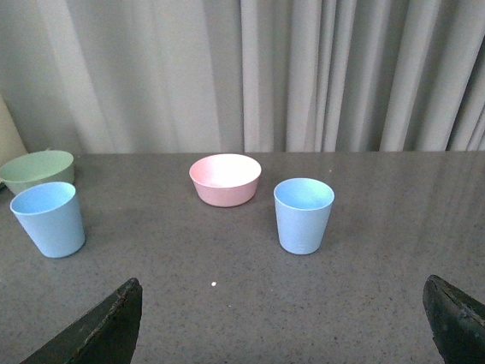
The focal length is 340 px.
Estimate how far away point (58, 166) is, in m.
0.64
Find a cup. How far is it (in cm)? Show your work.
Location: (303, 200)
Opposite edges: (304, 178), (304, 253)
Apparent size = 253 - 178 = 75 px
Real size: about 10.3 cm
Distance = focal length * real size / apparent size = 340 * 10.3 / 75 = 46.7 cm
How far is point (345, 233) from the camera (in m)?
0.50
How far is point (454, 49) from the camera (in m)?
0.62
